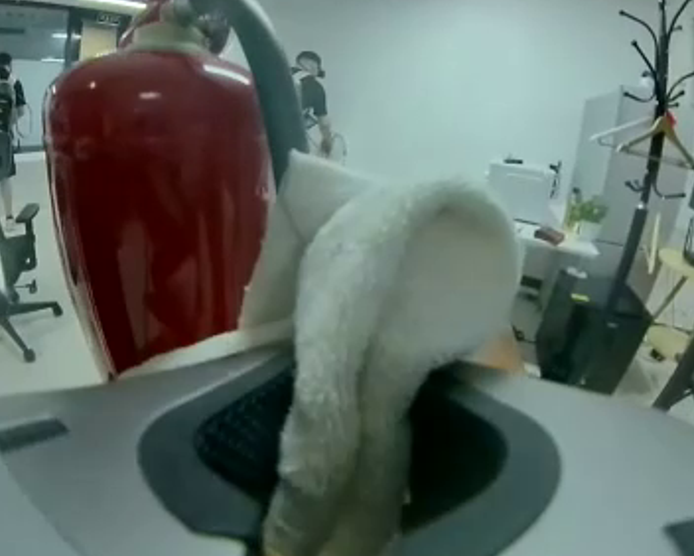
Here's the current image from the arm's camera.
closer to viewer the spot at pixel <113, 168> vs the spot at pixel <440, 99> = the spot at pixel <113, 168>
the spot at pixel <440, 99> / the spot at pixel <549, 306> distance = 1.64 meters
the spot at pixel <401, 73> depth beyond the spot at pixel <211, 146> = 1.88 meters
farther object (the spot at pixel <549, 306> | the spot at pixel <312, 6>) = the spot at pixel <312, 6>
